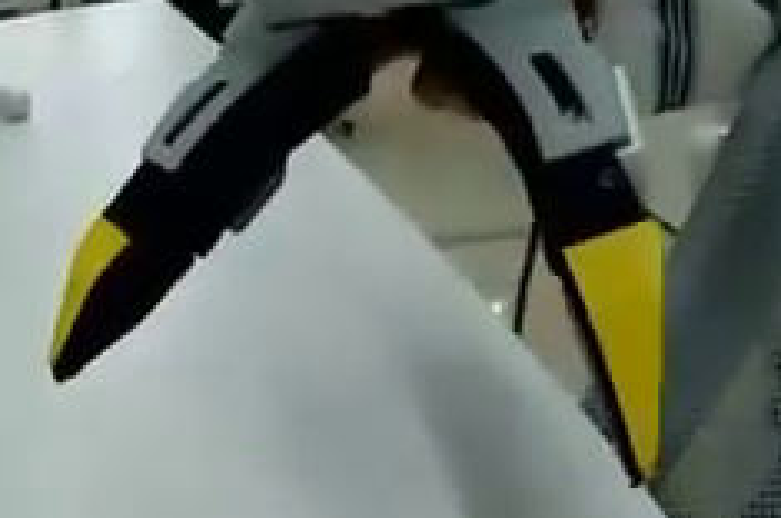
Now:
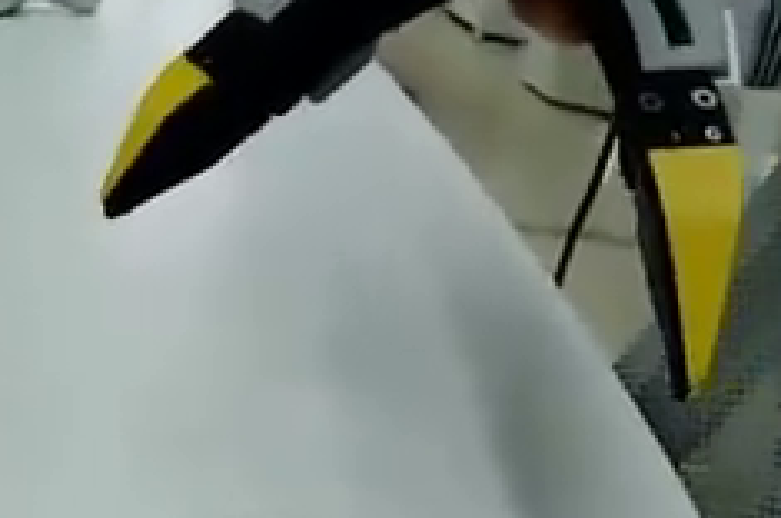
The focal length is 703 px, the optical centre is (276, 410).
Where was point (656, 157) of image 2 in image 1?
[570, 253]
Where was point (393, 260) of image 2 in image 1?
[349, 338]
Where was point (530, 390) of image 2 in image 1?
[498, 447]
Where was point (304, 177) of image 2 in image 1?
[251, 265]
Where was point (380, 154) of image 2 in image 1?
[324, 230]
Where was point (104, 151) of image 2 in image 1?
[56, 270]
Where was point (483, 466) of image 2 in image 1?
out of view
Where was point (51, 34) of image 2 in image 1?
out of view
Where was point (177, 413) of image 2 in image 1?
out of view
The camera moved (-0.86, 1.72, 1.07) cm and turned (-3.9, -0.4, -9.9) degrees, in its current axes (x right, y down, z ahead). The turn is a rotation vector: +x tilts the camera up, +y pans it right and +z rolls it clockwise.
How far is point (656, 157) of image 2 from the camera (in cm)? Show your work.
Match in image 1: (570, 253)
Lens distortion: too large to triangulate
Estimated depth ≈ 11.7 cm
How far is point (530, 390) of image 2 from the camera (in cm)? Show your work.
Match in image 1: (498, 447)
Lens distortion: too large to triangulate
Estimated depth ≈ 22.9 cm
